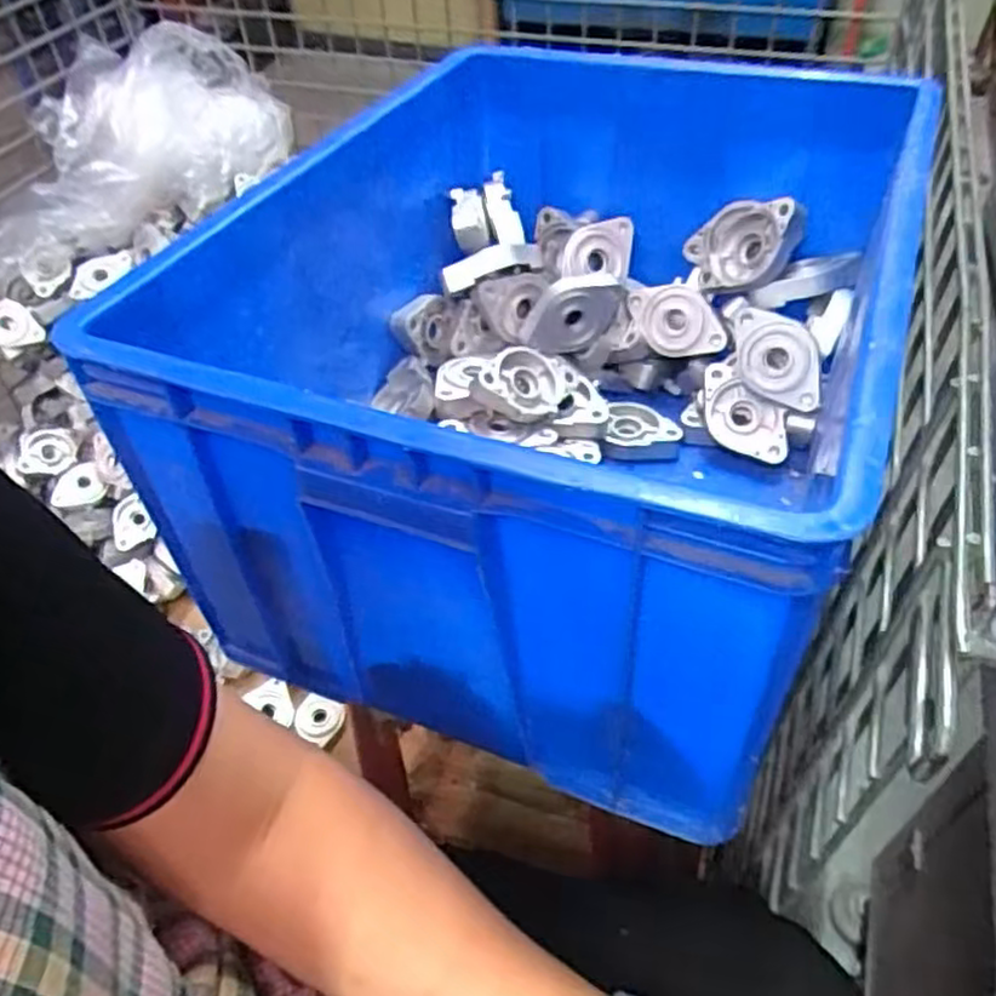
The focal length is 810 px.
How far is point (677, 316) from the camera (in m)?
0.742
